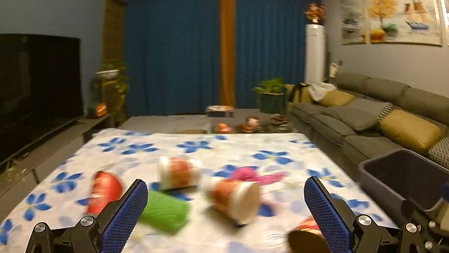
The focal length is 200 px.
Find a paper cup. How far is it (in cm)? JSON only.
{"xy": [238, 199], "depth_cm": 27.1}
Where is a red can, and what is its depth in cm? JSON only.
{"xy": [106, 189], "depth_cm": 26.2}
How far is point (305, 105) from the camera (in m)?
2.483
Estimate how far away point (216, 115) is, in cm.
184.4
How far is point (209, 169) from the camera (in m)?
0.466
